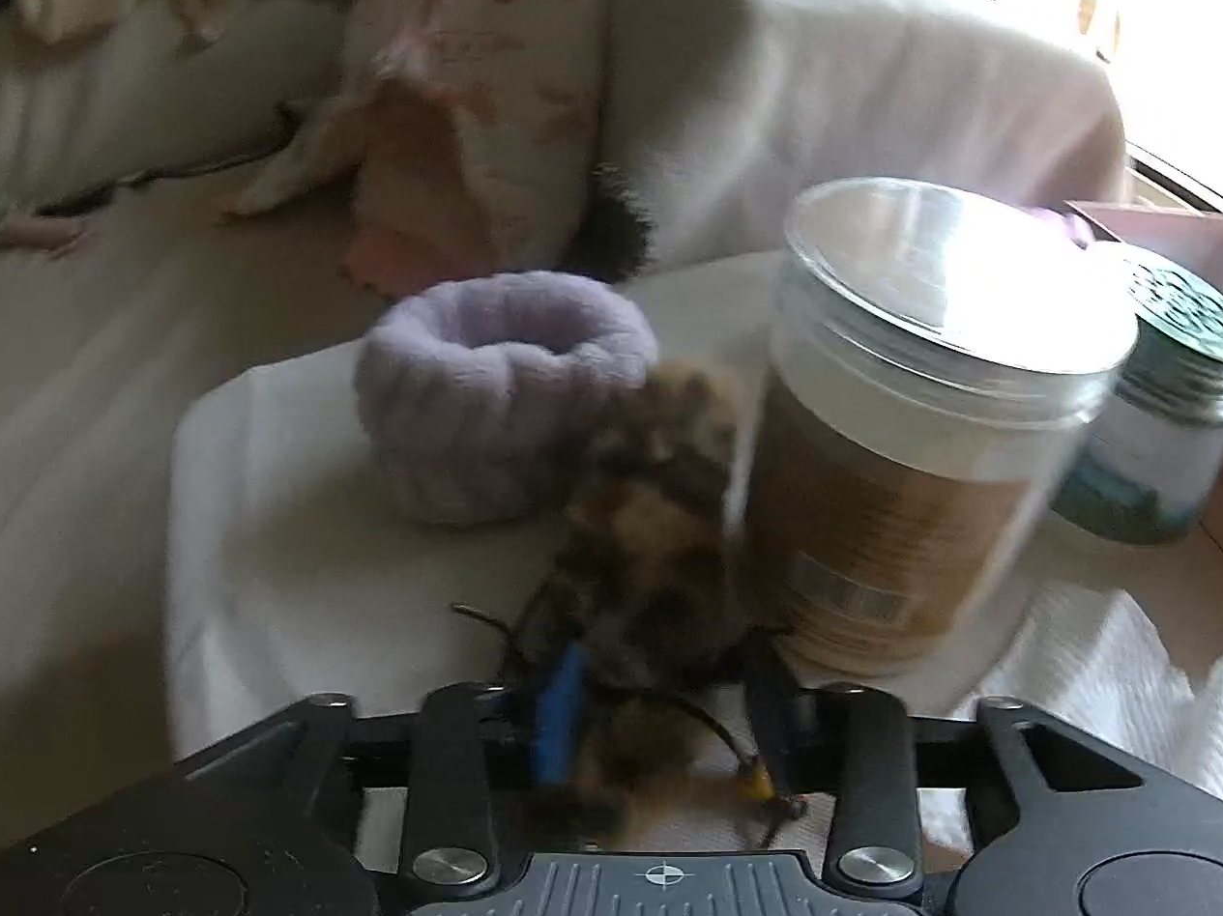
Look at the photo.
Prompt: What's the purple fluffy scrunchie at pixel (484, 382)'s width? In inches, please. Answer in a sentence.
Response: From the image, the width of the purple fluffy scrunchie at pixel (484, 382) is estimated at 3.2 inches.

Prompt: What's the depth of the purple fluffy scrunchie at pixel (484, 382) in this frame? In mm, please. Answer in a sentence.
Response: The range from the camera to the purple fluffy scrunchie at pixel (484, 382) is 178 millimeters.

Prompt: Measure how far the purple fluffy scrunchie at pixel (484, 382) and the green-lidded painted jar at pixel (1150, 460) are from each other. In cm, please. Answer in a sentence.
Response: The distance separating the purple fluffy scrunchie at pixel (484, 382) and the green-lidded painted jar at pixel (1150, 460) is roughly 18.6 centimeters.

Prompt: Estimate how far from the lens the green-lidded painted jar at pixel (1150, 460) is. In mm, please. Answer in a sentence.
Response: The distance between the lens and the green-lidded painted jar at pixel (1150, 460) is 173 millimeters.

